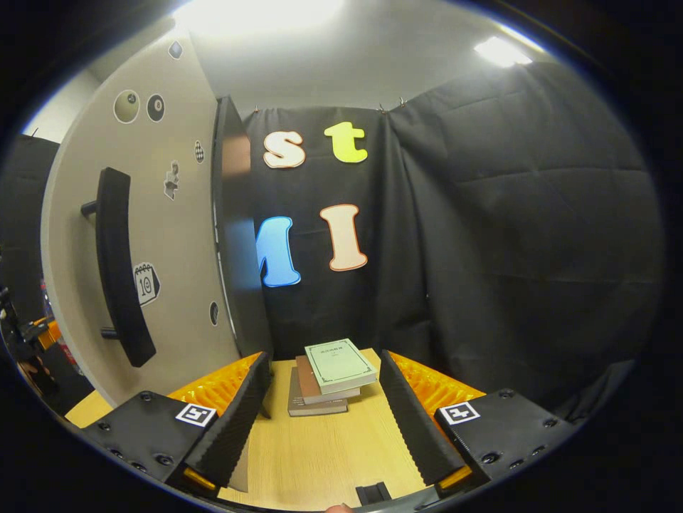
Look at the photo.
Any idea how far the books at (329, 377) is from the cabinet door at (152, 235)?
They're about 58.0 centimetres apart.
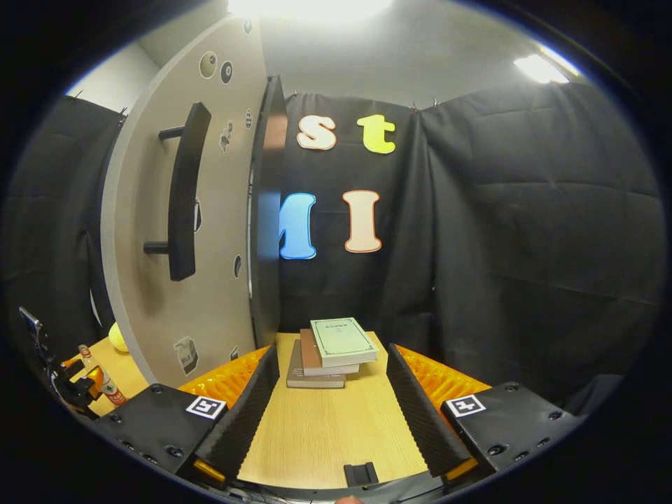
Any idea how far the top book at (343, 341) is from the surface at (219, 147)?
They're about 64.5 centimetres apart.
